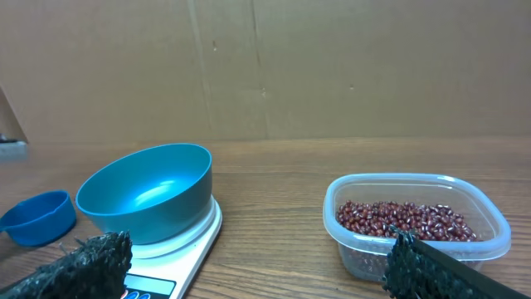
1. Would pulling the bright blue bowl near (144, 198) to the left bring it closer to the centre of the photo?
no
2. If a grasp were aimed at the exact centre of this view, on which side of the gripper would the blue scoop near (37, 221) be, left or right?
left
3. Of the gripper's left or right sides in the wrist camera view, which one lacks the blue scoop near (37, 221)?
right
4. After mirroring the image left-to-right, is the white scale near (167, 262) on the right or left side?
right
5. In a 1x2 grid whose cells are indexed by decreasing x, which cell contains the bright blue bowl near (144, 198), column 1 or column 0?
column 1
